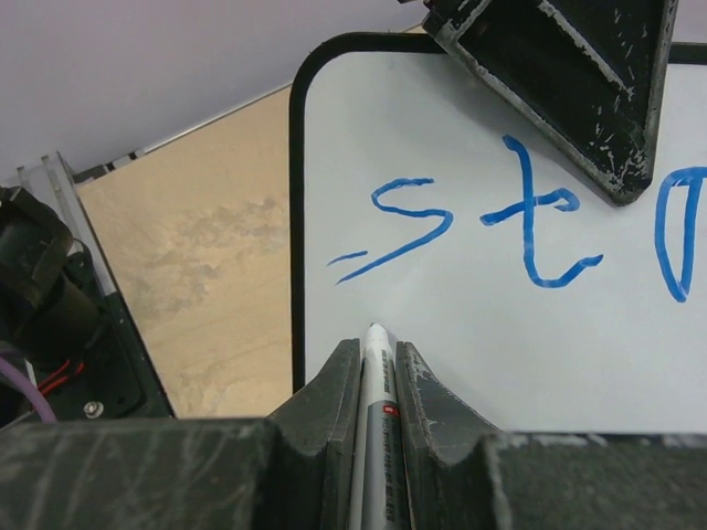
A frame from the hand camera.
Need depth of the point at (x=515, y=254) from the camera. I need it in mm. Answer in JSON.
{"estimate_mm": 156}
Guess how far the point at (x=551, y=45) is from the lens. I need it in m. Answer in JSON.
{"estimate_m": 0.126}
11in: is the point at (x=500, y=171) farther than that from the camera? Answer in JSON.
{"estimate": false}
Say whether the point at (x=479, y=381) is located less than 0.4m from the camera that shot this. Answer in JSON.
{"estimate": true}
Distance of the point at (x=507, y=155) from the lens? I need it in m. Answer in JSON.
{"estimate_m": 0.149}
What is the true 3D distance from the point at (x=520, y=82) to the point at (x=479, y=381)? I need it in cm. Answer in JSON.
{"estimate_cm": 10.3}
